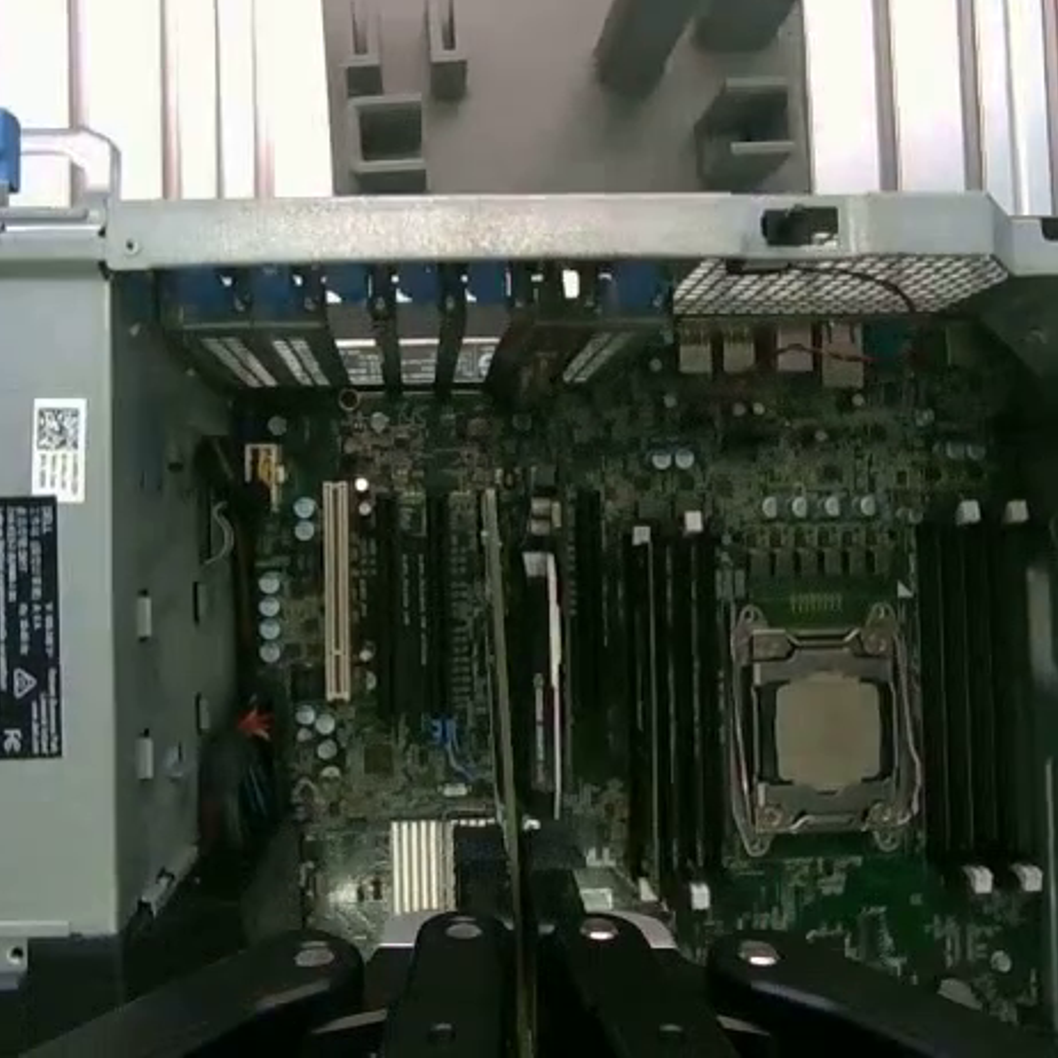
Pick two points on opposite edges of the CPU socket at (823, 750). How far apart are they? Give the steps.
Physical size ≈ 8.1 cm
Endpoints: (819, 633), (826, 832)
Size in pixels = sqrt((826 - 819)^2 + (832 - 633)^2) = 199 px
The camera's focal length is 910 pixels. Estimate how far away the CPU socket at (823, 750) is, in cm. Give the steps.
Depth = focal length * physical size / size in pixels = 910 * 8.1 / 199 = 37.0 cm
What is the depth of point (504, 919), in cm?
12.4
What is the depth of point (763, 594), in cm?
37.5
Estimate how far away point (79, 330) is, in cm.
22.3
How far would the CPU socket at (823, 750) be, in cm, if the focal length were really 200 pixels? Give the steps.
Depth = focal length * physical size / size in pixels = 200 * 8.1 / 199 = 8.1 cm
